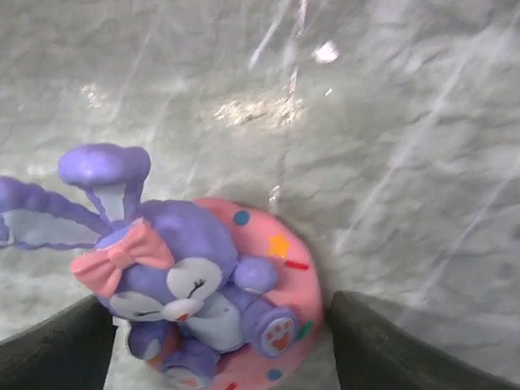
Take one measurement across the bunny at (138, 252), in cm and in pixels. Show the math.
Real span ≈ 7.4 cm
Opposite edges: (32, 184), (287, 348)
Span in the image = √((287 − 32)² + (348 − 184)²) = 303 px
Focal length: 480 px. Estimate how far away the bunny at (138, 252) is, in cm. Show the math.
Distance = focal length × real span / span in the image = 480 × 7.4 / 303 = 11.7 cm
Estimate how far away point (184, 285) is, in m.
0.114
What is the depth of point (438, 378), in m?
0.081
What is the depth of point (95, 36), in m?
0.156
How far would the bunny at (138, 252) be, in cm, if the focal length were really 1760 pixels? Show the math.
Distance = focal length × real span / span in the image = 1760 × 7.4 / 303 = 43.0 cm
